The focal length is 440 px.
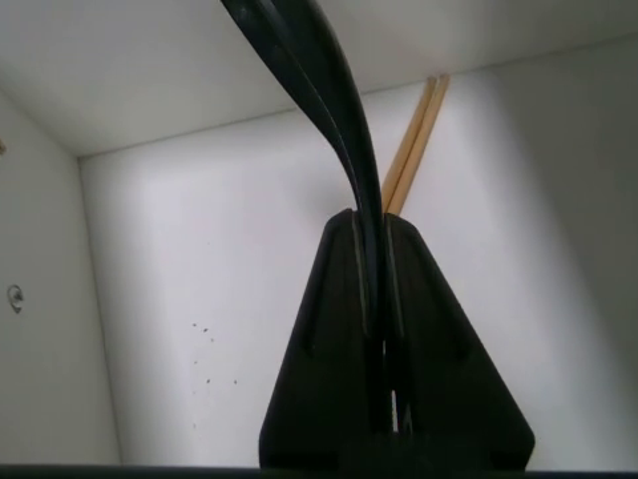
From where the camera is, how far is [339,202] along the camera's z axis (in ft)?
0.78

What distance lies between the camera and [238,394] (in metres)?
0.21

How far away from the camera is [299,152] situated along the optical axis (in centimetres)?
24.6

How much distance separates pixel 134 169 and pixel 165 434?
0.14 meters

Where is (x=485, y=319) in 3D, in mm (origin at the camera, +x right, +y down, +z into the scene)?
(88, 42, 224)

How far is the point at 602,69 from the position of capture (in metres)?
0.26

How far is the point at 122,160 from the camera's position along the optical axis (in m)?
0.25

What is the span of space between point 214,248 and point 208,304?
2.9 centimetres

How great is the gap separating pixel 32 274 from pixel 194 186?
0.09 m

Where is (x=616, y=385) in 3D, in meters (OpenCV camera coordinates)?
(0.148, 0.073, 0.208)

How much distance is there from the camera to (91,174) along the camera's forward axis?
9.93 inches

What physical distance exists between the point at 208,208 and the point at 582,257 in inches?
8.02

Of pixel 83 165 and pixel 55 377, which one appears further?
pixel 83 165

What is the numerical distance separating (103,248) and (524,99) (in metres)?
0.26

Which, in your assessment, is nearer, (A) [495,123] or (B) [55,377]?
(B) [55,377]

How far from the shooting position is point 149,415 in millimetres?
217

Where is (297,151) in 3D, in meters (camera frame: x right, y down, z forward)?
(-0.012, -0.050, 0.246)

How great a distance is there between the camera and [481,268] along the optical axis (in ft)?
0.76

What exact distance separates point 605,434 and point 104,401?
0.805ft

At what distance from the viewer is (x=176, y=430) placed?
213 millimetres
